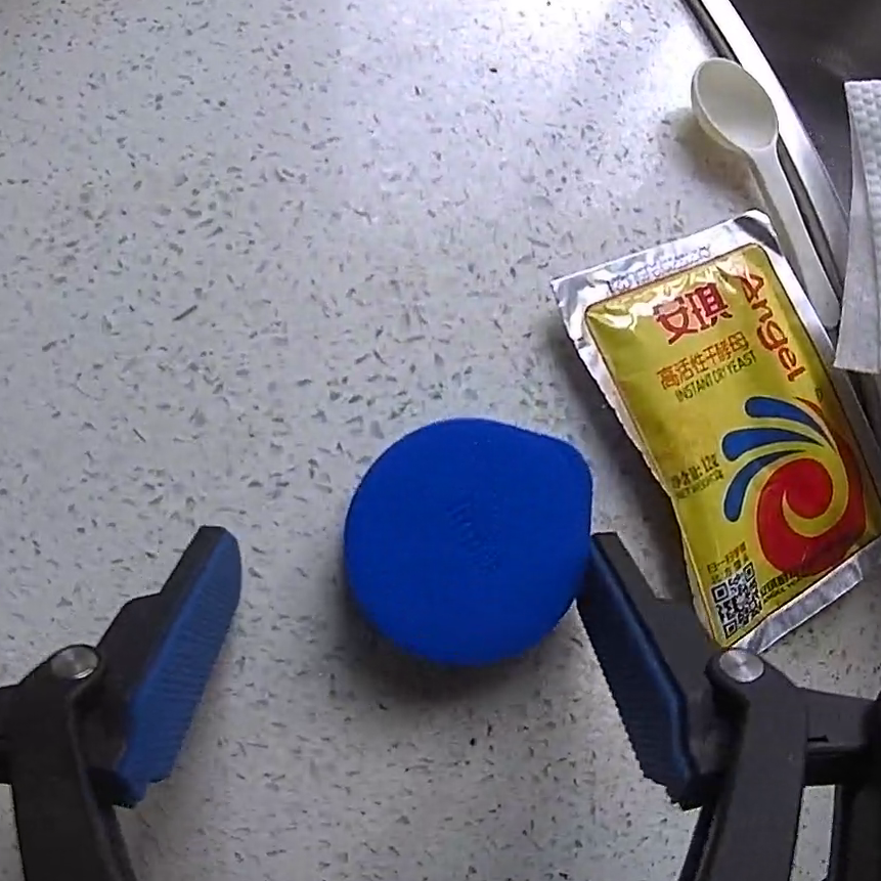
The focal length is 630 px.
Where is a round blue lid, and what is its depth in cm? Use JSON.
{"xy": [465, 536], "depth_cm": 10.5}
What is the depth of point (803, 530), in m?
0.12
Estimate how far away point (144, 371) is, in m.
0.12
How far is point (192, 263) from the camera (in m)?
0.13
